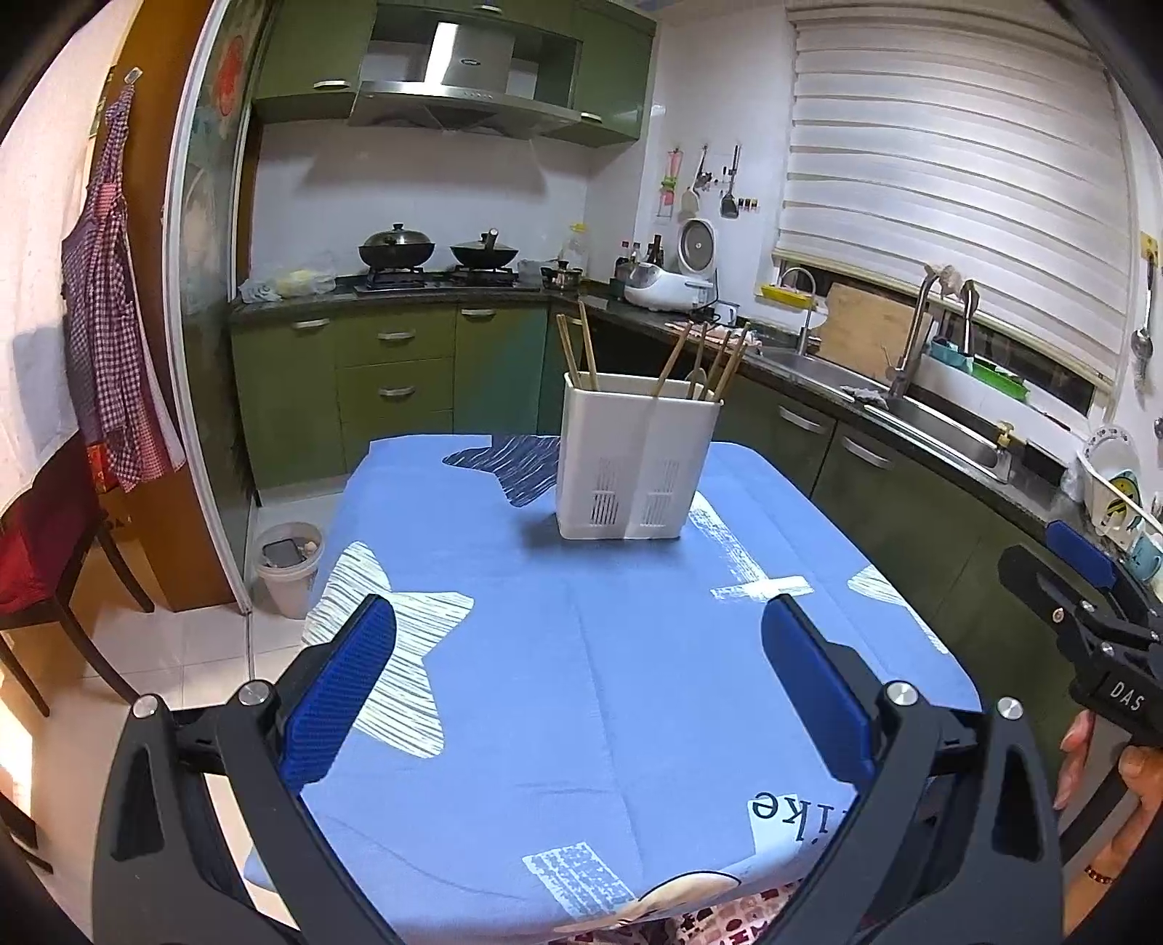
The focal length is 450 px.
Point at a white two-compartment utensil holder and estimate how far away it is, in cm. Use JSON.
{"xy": [632, 457], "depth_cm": 41.0}
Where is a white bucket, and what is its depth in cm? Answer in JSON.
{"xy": [288, 585], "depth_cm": 102.0}
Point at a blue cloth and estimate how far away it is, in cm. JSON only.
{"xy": [611, 739], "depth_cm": 25.9}
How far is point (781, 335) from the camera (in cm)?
141.5
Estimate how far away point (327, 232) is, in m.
1.552
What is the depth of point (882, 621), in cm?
37.2
